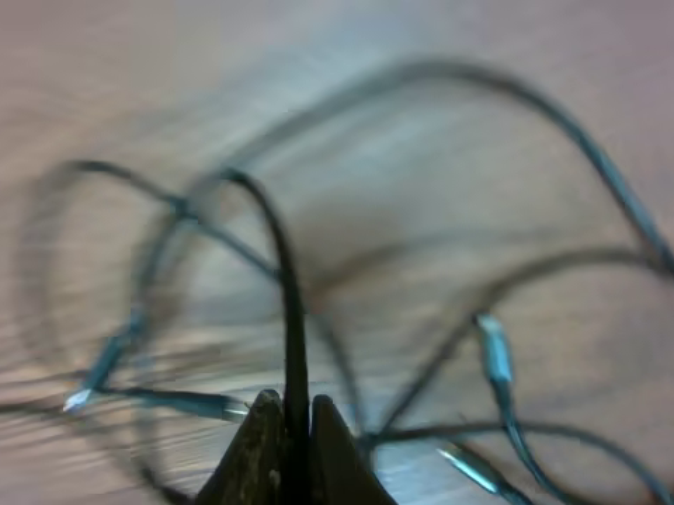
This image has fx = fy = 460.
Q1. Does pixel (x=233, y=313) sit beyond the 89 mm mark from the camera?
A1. Yes

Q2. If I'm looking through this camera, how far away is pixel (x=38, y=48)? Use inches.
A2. 7.7

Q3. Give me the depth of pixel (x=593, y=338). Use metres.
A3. 0.214

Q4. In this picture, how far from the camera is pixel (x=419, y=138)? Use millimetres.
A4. 202

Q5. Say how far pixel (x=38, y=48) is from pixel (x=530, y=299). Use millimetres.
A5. 249

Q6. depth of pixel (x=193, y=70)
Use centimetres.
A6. 19.7

